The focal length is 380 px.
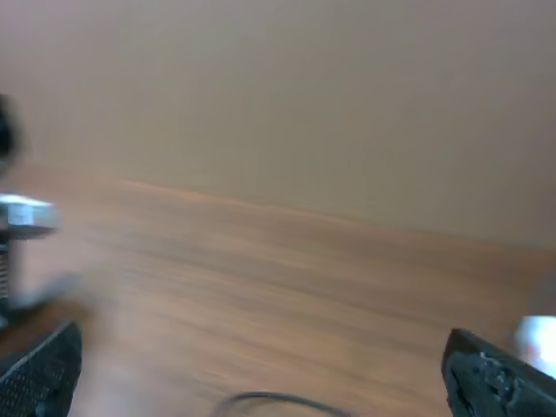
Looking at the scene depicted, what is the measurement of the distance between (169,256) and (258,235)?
136mm

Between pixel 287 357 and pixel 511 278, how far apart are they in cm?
32.7

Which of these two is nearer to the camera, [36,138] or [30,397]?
[30,397]

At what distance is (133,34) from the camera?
2.092 feet

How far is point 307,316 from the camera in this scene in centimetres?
40.1

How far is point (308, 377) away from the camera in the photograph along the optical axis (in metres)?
0.327

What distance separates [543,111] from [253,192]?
44.3 cm

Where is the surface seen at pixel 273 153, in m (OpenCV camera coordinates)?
(-0.008, -0.093, 0.639)

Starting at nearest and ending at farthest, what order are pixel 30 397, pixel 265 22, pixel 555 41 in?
pixel 30 397, pixel 555 41, pixel 265 22

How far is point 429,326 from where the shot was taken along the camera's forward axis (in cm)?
39.8

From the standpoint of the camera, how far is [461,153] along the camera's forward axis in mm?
547

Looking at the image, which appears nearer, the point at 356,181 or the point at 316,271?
the point at 316,271

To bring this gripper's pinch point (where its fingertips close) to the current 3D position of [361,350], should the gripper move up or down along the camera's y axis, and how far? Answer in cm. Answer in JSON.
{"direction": "down", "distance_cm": 10.0}

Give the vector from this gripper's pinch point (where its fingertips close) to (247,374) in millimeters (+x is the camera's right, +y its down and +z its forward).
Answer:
(-23, 110, 230)

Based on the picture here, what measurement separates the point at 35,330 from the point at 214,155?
1.327ft

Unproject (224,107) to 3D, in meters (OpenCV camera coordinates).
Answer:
(-0.092, -0.172, 0.636)

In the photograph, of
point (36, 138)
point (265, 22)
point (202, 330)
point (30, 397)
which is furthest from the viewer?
point (36, 138)

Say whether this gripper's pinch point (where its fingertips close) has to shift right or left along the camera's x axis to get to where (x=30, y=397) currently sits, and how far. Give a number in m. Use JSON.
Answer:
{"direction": "left", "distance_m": 0.046}

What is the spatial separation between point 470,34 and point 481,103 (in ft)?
0.298

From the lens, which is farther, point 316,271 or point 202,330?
point 316,271

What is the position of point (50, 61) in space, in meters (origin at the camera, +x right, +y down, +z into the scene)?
(-0.449, -0.289, 0.718)

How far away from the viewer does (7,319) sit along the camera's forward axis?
1.029 ft

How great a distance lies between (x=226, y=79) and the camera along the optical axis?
2.021 feet

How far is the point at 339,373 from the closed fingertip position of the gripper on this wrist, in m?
0.267

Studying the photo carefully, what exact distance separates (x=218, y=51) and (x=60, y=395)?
0.599 meters

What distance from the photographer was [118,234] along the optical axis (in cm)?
54.7

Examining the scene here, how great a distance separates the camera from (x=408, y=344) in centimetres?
37.0
